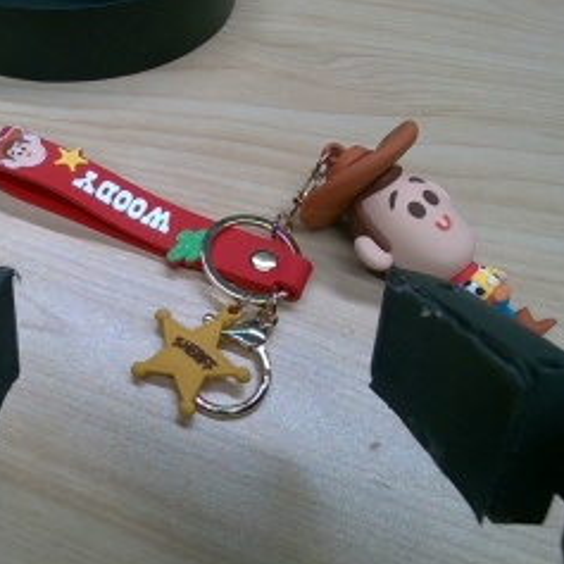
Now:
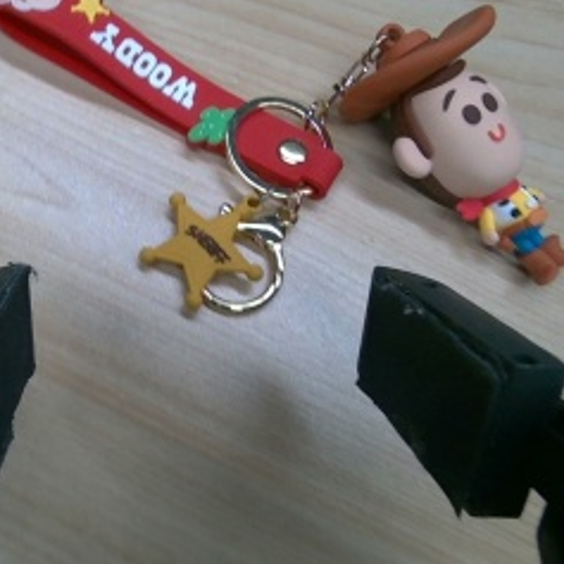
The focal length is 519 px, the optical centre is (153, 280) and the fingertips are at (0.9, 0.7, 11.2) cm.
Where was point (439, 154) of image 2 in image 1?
[396, 246]
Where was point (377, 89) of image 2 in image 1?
[329, 197]
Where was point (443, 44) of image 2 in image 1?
[379, 154]
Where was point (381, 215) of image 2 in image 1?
[357, 308]
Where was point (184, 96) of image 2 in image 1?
[160, 223]
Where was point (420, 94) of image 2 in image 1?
[367, 197]
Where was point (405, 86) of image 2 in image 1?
[354, 193]
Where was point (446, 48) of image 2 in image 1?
[382, 157]
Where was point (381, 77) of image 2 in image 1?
[331, 187]
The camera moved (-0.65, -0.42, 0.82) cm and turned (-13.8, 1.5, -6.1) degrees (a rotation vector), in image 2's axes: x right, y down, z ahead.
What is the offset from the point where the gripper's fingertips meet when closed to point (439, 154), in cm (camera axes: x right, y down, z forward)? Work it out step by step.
Match in image 1: (396, 246)
Lens distortion: small
With the camera's turn undone = (396, 246) rotated by (13.8, -1.5, 6.1) degrees = (398, 144)
Disparity in x = 398 - 439 = -41 px
Pixels from centre = 398 - 153 = 245 px
Depth = (focal length × move right - pixels from centre × move ahead) / disparity = (519 × (-0.65) - 245 × 0.82) / (-41) = (-337.35 - 200.9) / (-41) = -538.25 / (-41) = 13.1 cm
Right of the camera = (x - centre x) × depth / focal length = (439 - 153) × 13.1 / 519 = 7.2 cm
Down from the camera = (y - centre y) × depth / focal length = (154 - 280) × 13.1 / 519 = -3.2 cm
Offset = (right, down, depth) - fingertips = (7.2, -3.2, 13.1) - (0.9, 0.7, 11.2) = (6.3, -3.9, 1.9) cm
Between the fingers? no
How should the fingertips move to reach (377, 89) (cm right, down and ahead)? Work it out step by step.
Match in image 1: (329, 197)
Lens distortion: small
With the camera's turn undone = (329, 197) rotated by (13.8, -1.5, 6.1) degrees = (340, 83)
Disparity in x = 340 - 377 = -37 px
Pixels from centre = 340 - 153 = 187 px
Depth = (focal length × move right - pixels from centre × move ahead) / disparity = (519 × (-0.65) - 187 × 0.82) / (-37) = (-337.35 - 153.34) / (-37) = -490.69 / (-37) = 13.3 cm
Right of the camera = (x - centre x) × depth / focal length = (377 - 153) × 13.3 / 519 = 5.7 cm
Down from the camera = (y - centre y) × depth / focal length = (89 - 280) × 13.3 / 519 = -4.9 cm
Offset = (right, down, depth) - fingertips = (5.7, -4.9, 13.3) - (0.9, 0.7, 11.2) = (4.8, -5.6, 2.1) cm
Between the fingers? no
